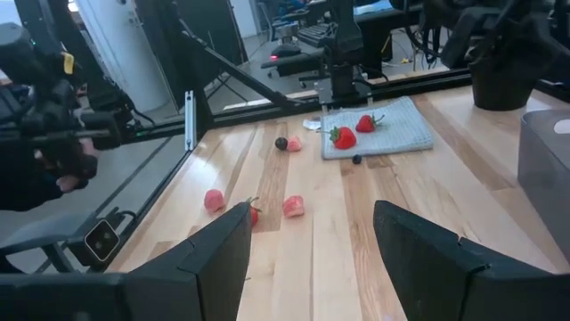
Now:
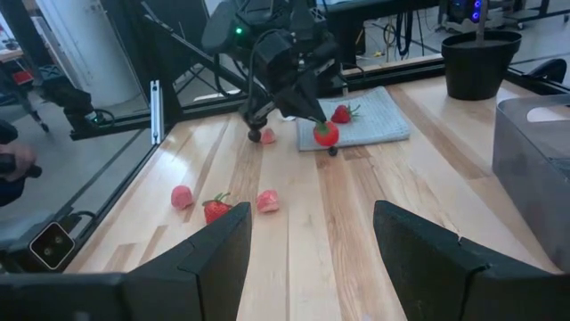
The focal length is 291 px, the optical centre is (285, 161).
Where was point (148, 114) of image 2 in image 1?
[181, 122]
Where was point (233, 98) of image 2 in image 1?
[261, 107]
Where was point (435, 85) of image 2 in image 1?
[462, 94]
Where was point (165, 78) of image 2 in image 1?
[198, 89]
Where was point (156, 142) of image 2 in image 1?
[189, 148]
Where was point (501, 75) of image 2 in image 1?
[531, 85]
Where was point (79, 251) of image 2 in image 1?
[123, 247]
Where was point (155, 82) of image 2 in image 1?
[189, 92]
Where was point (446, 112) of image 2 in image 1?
[472, 123]
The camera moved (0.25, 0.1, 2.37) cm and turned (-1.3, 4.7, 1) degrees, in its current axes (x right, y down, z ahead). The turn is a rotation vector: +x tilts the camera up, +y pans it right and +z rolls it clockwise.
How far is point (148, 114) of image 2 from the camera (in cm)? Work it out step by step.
Match in image 1: (181, 122)
Lens distortion: small
Corrected for the turn = (181, 122) rotated by (1.3, -4.7, -1) degrees = (152, 116)
Shift in x = 152 − 148 = 4 px, too small to triangulate
Depth by eye ≈ 73.4 cm
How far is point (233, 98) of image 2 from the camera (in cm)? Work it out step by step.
Match in image 1: (261, 107)
Lens distortion: small
Corrected for the turn = (261, 107) rotated by (1.3, -4.7, -1) degrees = (236, 100)
Shift in x = 236 − 233 = 3 px, too small to triangulate
Depth by eye ≈ 72.5 cm
